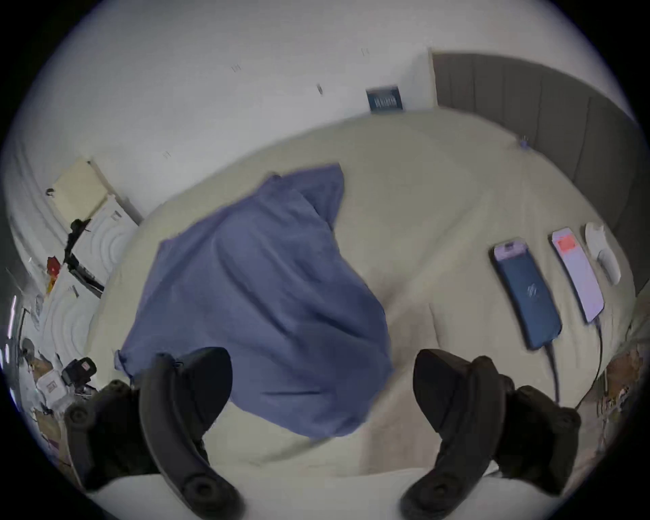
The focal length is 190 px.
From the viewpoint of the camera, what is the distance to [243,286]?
0.896 feet

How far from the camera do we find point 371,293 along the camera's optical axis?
22.3 cm

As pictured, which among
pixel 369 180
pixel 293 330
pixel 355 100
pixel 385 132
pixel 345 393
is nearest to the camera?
pixel 345 393

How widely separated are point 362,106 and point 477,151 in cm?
71.4

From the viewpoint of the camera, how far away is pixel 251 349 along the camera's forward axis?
212 mm

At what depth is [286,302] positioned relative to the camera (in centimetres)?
23.9

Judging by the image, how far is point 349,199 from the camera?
1.106 ft

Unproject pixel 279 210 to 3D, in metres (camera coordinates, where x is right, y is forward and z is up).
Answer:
(-0.084, 0.339, 0.090)

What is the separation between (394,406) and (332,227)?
0.851 ft

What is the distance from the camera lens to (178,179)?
938mm

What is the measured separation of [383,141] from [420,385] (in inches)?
22.24

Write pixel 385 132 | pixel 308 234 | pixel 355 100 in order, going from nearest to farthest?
pixel 308 234
pixel 385 132
pixel 355 100

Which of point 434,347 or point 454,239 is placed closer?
point 434,347

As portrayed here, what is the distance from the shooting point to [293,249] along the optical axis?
0.286 m

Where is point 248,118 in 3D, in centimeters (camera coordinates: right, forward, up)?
(-39.2, 76.1, 72.4)

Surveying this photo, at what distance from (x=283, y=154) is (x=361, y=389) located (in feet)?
2.398

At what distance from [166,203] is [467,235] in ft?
4.889

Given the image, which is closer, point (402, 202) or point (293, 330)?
point (293, 330)

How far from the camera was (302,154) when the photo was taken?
0.571 m

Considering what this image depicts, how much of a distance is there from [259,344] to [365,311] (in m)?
0.134

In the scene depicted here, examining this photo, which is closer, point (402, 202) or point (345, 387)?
point (345, 387)

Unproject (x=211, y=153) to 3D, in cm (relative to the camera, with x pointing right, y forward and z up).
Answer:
(-64.8, 86.5, 60.6)

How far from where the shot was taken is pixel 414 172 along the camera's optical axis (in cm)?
33.4
